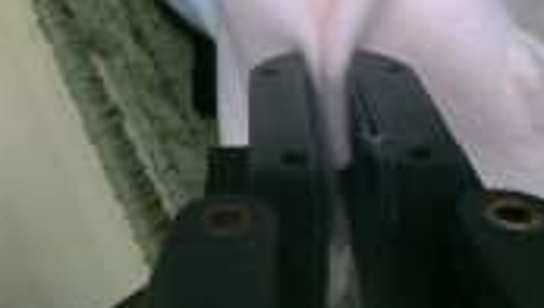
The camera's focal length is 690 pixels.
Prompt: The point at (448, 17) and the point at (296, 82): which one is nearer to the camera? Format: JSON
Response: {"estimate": "point at (296, 82)"}

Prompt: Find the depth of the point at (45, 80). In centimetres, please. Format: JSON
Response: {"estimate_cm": 31.1}

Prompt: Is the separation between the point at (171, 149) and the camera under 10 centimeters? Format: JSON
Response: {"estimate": false}

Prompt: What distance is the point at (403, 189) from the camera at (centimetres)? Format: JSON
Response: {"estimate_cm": 7.8}

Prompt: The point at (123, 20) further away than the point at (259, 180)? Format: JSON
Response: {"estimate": true}

